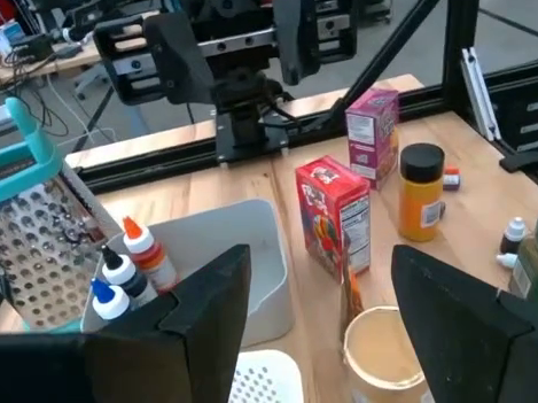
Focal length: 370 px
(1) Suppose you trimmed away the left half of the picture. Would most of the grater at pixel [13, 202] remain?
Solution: no
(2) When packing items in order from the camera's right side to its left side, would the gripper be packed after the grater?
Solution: no
